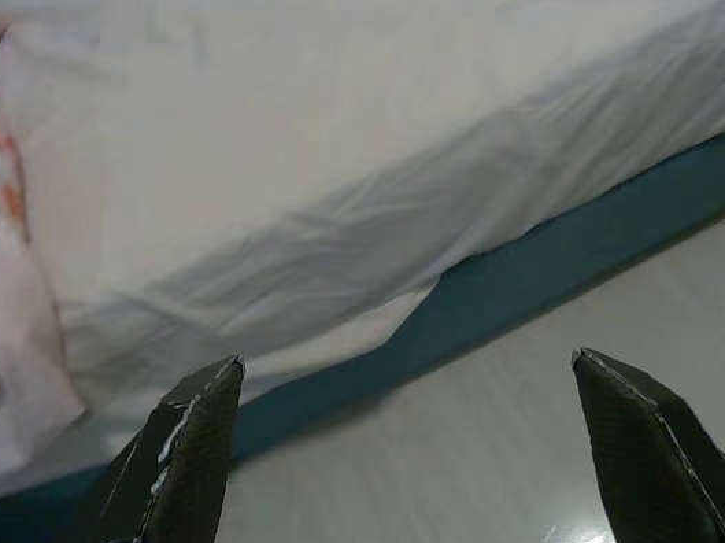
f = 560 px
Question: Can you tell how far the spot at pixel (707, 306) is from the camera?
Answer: 86.8 cm

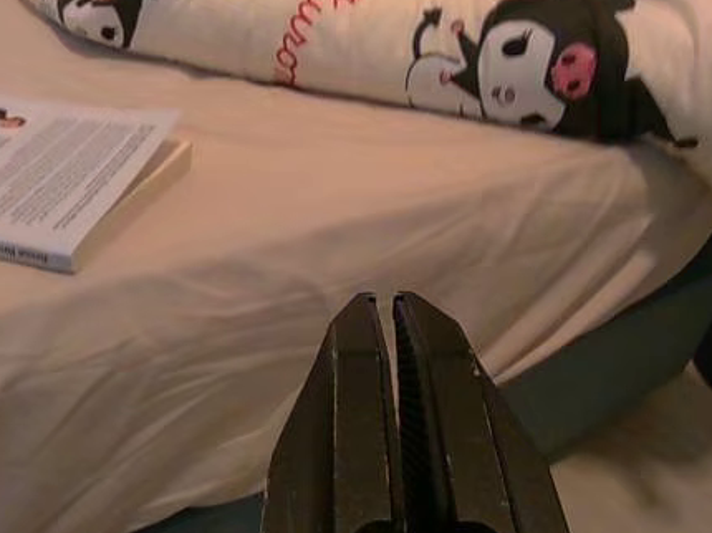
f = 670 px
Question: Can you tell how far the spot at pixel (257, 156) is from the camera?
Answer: 49.0 cm

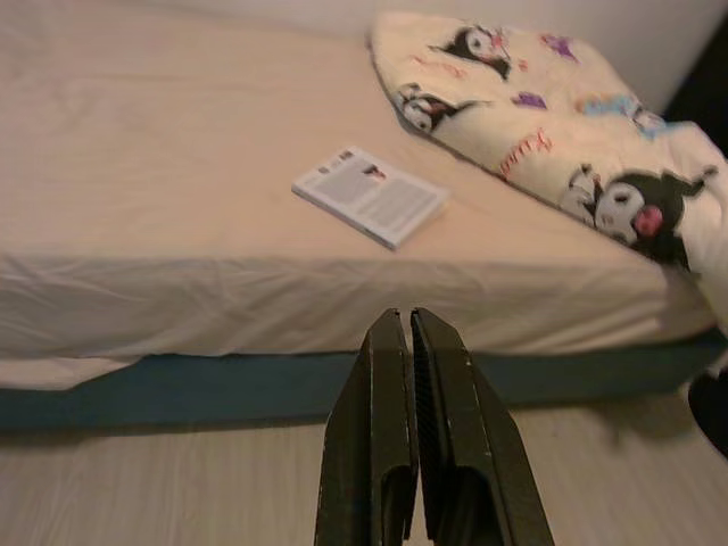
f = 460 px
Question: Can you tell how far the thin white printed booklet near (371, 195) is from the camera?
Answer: 71.1 cm

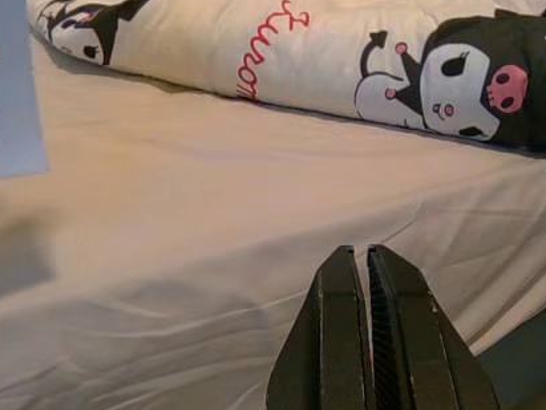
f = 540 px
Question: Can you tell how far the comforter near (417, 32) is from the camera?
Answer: 49.6 cm

